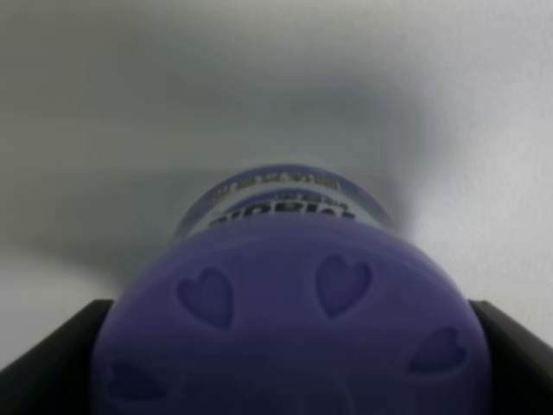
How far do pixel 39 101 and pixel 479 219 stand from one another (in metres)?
0.117

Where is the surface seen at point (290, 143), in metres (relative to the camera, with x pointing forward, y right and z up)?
(0.135, 0.003, 0.017)

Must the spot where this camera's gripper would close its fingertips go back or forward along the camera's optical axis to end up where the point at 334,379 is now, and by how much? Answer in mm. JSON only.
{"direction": "back", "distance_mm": 32}

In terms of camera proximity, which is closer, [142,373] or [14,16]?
[142,373]

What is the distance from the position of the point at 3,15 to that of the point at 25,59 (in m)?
0.011

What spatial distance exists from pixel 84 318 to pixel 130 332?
2.1cm

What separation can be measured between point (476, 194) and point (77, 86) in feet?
0.345

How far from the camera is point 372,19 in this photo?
4.93 inches

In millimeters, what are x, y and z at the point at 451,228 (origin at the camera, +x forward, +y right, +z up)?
(143, 47, -6)

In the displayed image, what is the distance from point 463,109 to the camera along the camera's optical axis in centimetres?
13.3

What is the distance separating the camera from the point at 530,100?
0.132 m

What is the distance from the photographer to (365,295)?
8.6 cm

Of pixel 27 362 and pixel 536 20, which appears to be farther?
pixel 536 20

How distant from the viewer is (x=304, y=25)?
125mm

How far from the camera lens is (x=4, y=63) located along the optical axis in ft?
0.417

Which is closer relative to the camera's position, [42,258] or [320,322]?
[320,322]

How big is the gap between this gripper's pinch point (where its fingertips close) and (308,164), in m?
0.045

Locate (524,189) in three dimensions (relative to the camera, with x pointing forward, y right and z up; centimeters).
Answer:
(14.0, 6.5, 0.5)

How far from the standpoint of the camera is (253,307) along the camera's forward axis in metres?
0.086

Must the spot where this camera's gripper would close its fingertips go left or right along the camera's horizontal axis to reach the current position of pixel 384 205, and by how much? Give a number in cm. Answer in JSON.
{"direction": "right", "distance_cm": 2.6}

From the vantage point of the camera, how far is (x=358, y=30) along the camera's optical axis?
126mm

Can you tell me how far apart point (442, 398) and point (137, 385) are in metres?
0.052

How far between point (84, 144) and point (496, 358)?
106 millimetres

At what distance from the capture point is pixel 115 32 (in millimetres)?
125

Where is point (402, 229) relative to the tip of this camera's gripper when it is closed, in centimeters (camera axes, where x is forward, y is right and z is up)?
(2.4, 3.1, 2.4)
